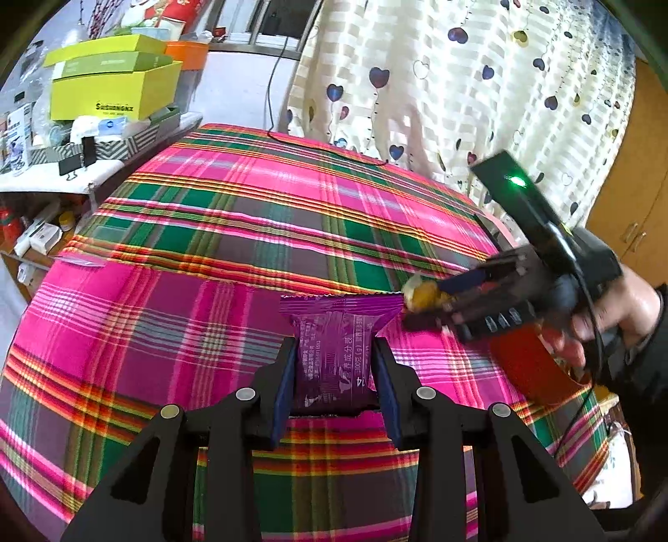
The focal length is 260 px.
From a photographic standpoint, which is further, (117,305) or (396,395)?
(117,305)

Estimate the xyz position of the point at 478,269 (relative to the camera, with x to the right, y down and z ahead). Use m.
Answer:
(0.142, -0.010, 0.220)

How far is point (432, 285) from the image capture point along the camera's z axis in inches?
9.49

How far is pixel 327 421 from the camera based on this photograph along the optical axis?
14.2 centimetres

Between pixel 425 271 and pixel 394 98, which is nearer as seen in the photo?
pixel 425 271

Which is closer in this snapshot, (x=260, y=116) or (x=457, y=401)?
(x=457, y=401)

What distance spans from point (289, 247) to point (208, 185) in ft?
0.477

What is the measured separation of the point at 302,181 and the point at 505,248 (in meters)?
0.435

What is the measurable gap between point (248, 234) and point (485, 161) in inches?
8.29

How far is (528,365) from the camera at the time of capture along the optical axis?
0.627ft

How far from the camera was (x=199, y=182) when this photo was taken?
275 mm

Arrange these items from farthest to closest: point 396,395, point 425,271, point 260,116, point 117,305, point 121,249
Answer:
point 260,116, point 425,271, point 121,249, point 117,305, point 396,395

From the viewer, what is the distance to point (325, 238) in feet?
0.898

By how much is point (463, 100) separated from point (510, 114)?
0.205m

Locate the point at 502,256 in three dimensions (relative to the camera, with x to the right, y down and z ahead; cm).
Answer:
(16.3, -2.2, 20.5)

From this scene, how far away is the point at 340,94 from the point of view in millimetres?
495

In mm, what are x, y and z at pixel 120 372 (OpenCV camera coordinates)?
(-132, 58, 112)

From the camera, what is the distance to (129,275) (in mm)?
159

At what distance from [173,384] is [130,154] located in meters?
0.397

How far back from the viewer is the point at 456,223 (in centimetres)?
45.8

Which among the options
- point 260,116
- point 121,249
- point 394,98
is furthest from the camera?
point 260,116

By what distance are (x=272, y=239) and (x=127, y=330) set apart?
0.158 meters

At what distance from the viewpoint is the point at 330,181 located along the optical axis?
0.389 meters
